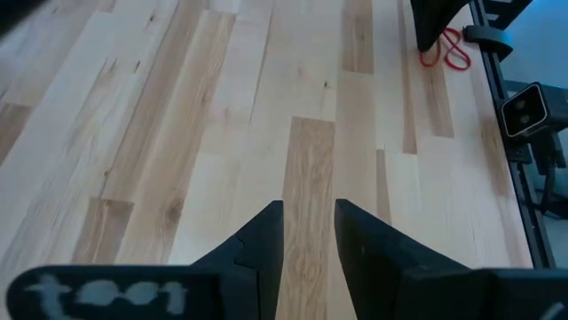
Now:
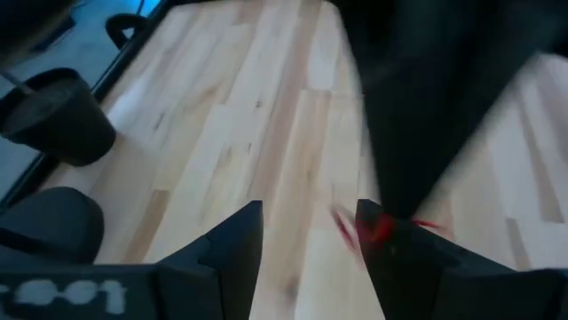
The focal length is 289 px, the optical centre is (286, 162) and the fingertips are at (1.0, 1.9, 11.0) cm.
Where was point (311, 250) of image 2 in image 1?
[197, 174]
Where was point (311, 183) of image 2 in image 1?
[204, 110]
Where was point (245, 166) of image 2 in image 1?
[130, 86]
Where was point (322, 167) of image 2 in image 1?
[217, 94]
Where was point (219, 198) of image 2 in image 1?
[95, 119]
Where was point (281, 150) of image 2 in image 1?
[174, 73]
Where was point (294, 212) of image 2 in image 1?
[182, 138]
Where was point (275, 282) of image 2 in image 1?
[157, 205]
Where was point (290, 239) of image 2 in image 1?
[176, 163]
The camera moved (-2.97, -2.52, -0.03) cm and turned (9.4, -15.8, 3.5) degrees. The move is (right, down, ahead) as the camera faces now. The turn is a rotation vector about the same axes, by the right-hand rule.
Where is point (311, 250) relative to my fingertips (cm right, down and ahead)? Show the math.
In image 1: (197, 174)
Lens distortion: small
Without the rotation = (197, 174) rotated by (-9.4, 15.8, -3.5) degrees = (281, 224)
Shift in x = 281 - 311 = -30 px
Pixels from centre = 281 - 286 = -5 px
Depth = (focal length × move right - pixels from centre × move ahead) / shift = (289 × (-2.97) - (-5) × (-0.03)) / (-30) = (-858.33 - 0.15) / (-30) = -858.48 / (-30) = 28.6 cm
Right of the camera = (x - centre x) × depth / focal length = (311 - 286) × 28.6 / 289 = 2.5 cm
Down from the camera = (y - centre y) × depth / focal length = (250 - 162) × 28.6 / 289 = 8.7 cm
Offset = (right, down, depth) - fingertips = (2.5, 8.7, 28.6) - (1.0, 1.9, 11.0) = (1.5, 6.8, 17.6) cm
Would closing now pinch that exact spot? no
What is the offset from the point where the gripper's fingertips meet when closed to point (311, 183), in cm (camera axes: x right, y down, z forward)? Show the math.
In image 1: (204, 110)
Lens distortion: small
Without the rotation = (204, 110) rotated by (-9.4, 15.8, -3.5) degrees = (285, 162)
Shift in x = 285 - 311 = -26 px
Pixels from centre = 285 - 286 = -1 px
Depth = (focal length × move right - pixels from centre × move ahead) / shift = (289 × (-2.97) - (-1) × (-0.03)) / (-26) = (-858.33 - 0.03) / (-26) = -858.36 / (-26) = 33.0 cm
Right of the camera = (x - centre x) × depth / focal length = (311 - 286) × 33.0 / 289 = 2.9 cm
Down from the camera = (y - centre y) × depth / focal length = (183 - 162) × 33.0 / 289 = 2.4 cm
Offset = (right, down, depth) - fingertips = (2.9, 2.4, 33.0) - (1.0, 1.9, 11.0) = (1.9, 0.5, 22.0) cm
Would closing now pinch that exact spot? no
